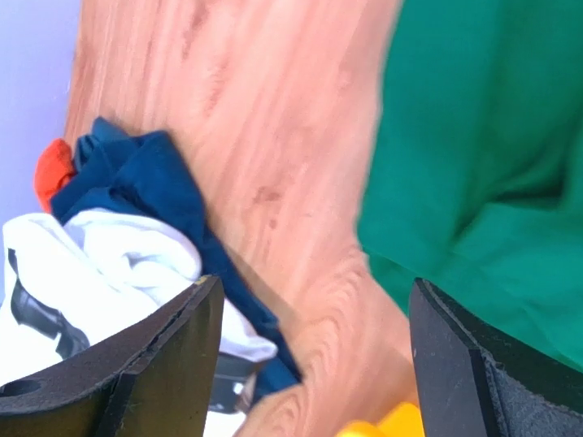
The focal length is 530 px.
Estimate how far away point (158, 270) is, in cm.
37.2
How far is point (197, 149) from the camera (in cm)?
39.9
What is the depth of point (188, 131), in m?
0.400
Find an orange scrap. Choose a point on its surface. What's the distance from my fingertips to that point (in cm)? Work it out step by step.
Where the fingertips would meet: at (316, 295), depth ≈ 14.9 cm
Orange scrap: at (50, 171), depth ≈ 41.7 cm
Forward = object depth − fingertip depth = 41.7 − 14.9 = 26.8 cm
Right of the fingertips ≈ -21.2 cm
Down from the fingertips ≈ -6.4 cm
Total distance = √(forward² + right² + down²) = √(26.8² + (-21.2)² + (-6.4)²) = 34.8 cm
